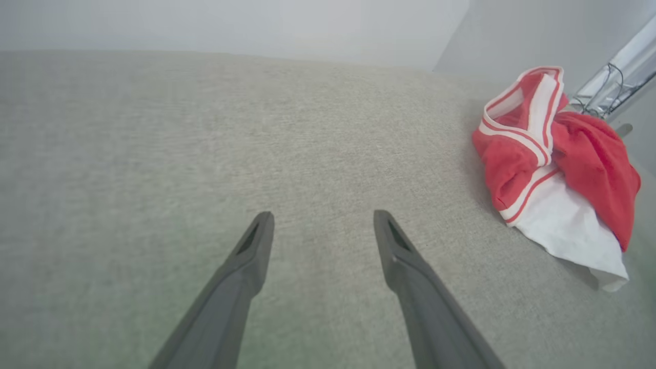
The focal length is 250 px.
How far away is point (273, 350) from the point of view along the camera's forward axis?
0.393 feet

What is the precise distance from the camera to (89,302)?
4.38 inches

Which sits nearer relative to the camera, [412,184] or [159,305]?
[159,305]

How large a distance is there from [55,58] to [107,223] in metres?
0.205

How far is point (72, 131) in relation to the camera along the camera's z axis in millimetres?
167

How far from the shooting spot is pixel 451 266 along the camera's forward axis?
173mm

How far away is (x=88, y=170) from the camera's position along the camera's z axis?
0.151m

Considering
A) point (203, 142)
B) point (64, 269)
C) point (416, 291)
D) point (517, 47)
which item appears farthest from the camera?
point (517, 47)

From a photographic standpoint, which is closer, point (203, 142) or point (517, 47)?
point (203, 142)

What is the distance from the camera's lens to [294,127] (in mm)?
216

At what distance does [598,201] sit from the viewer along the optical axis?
19.9cm

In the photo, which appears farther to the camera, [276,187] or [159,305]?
[276,187]

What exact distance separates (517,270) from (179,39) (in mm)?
502

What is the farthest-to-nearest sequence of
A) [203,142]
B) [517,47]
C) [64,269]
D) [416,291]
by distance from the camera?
[517,47] > [203,142] > [64,269] > [416,291]

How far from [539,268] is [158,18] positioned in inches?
20.84

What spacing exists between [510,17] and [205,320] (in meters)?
0.888

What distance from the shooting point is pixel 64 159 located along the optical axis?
152 mm

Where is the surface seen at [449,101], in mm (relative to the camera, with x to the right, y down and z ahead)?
(158, -99, 325)

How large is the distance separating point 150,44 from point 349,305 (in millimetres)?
447

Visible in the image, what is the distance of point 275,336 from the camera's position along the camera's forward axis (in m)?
0.123

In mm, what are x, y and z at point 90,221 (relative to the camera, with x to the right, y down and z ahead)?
(-129, 23, 133)

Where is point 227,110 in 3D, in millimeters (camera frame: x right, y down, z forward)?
(-84, -57, 212)

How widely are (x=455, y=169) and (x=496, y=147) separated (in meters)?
0.037
